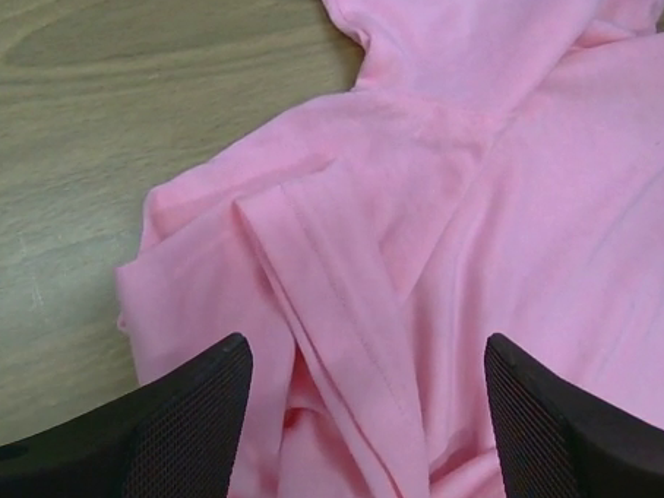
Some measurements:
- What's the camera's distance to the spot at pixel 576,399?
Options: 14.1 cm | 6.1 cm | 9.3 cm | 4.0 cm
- 9.3 cm
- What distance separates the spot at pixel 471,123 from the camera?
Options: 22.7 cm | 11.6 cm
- 22.7 cm
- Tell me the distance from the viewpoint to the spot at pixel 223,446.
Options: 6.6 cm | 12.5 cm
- 12.5 cm
